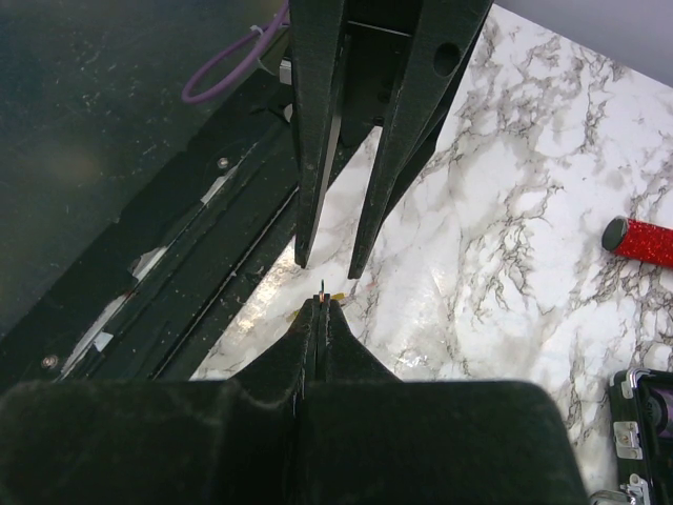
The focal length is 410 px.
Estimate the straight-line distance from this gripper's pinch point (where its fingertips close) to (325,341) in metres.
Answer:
0.044

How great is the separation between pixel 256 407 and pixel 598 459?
42.6cm

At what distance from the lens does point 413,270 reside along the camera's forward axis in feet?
1.345

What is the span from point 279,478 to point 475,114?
51.5 centimetres

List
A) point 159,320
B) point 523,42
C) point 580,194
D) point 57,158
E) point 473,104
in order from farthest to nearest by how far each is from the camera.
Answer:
point 523,42 > point 473,104 > point 580,194 > point 57,158 > point 159,320

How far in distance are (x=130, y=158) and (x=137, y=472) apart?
0.462m

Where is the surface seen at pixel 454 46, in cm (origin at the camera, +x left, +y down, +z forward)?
(-3.5, -6.4, 12.5)

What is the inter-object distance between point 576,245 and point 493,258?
9.8 centimetres

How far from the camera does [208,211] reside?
413mm

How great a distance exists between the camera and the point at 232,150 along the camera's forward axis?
44.2cm

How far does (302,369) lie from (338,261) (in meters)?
0.320

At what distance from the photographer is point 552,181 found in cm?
47.1

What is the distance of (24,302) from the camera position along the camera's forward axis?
1.183 ft

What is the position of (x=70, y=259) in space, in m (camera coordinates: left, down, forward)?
(0.249, 0.004, 0.380)

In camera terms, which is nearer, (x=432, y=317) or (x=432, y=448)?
(x=432, y=448)

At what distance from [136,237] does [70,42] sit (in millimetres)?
278

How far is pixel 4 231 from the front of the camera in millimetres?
384

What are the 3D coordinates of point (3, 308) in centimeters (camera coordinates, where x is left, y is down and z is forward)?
(29.4, 4.7, 35.7)

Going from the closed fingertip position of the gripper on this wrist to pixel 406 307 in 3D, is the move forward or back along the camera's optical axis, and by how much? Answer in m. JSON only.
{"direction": "forward", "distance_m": 0.245}

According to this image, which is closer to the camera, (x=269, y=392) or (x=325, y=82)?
(x=269, y=392)

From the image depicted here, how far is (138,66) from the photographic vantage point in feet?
1.564

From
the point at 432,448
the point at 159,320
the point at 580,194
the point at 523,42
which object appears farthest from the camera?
the point at 523,42

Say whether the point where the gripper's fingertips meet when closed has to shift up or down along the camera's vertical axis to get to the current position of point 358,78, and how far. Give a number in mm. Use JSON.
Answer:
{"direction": "up", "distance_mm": 92}

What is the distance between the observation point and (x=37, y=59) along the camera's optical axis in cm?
46.8

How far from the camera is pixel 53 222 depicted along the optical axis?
39.2 cm

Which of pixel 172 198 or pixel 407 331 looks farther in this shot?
pixel 172 198

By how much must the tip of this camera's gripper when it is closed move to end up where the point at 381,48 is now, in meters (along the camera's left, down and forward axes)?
(-0.022, -0.096, 0.004)
